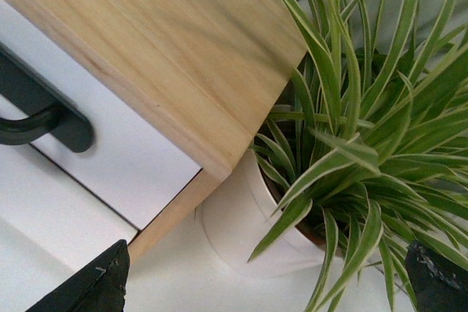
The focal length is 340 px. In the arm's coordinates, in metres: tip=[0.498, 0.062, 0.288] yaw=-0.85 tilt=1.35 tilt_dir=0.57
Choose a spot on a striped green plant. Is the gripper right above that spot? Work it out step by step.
Striped green plant: pixel (369, 134)
Going straight down, the gripper lands at: (205, 288)
Gap right in the image ≈ 0.121 m
Gap up in the image ≈ 0.150 m
Image right, in the arm's axes = (cos(yaw), sin(yaw)) = (cos(-0.85), sin(-0.85)) = (0.660, -0.751)
Image up, in the arm's axes = (-sin(yaw), cos(yaw)) = (0.751, 0.660)
Move = gap right × image right + gap up × image up = 0.121 × (0.660, -0.751) + 0.150 × (0.751, 0.660) = (0.193, 0.008) m
Target = tip + move = (0.498, 0.062) + (0.193, 0.008) = (0.691, 0.070) m
Distance to move = √(0.193² + 0.008²) = 0.193 m
Lined up (within 0.02 m)? 0.193 ≥ 0.02, so no
